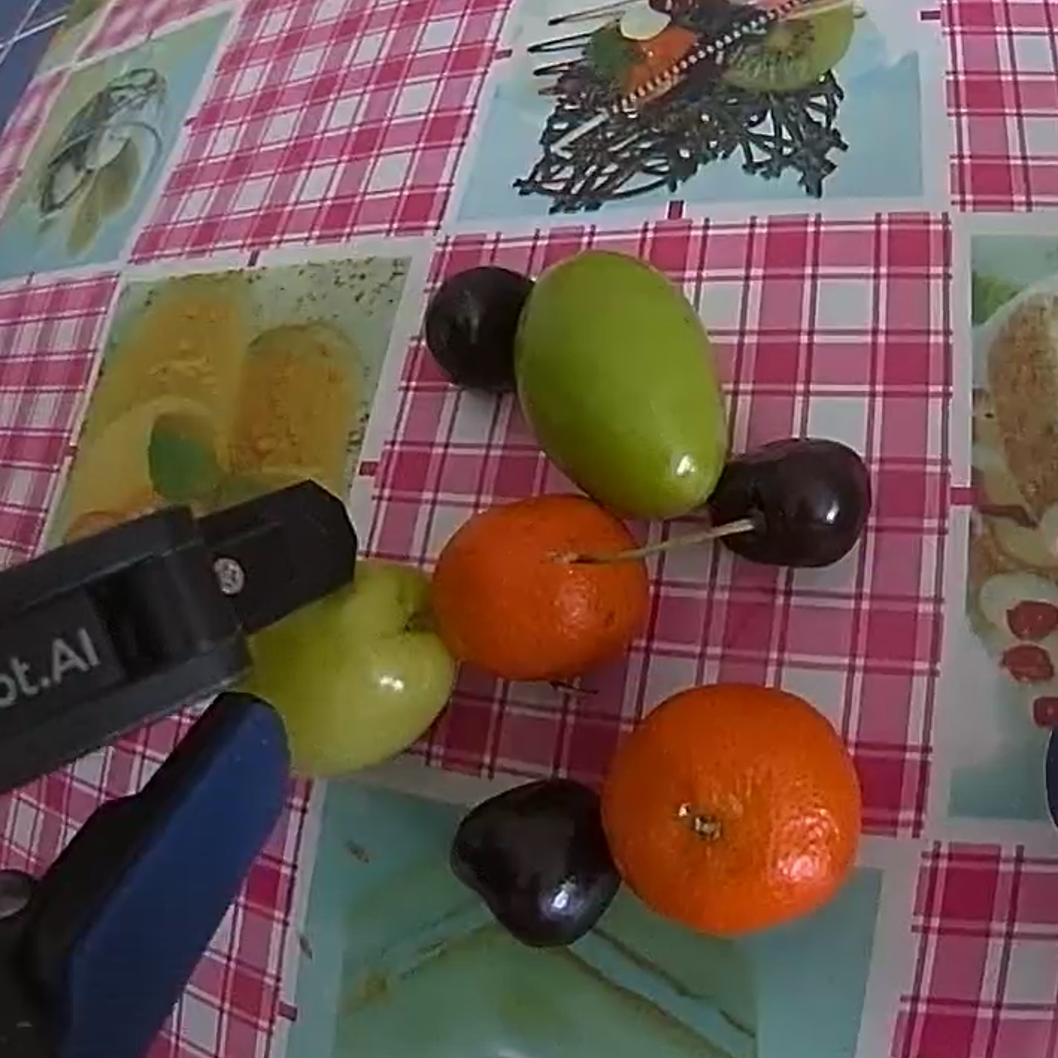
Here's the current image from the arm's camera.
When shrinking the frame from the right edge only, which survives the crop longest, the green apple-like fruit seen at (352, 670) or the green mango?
The green apple-like fruit
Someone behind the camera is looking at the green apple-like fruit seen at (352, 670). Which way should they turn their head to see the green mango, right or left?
Right
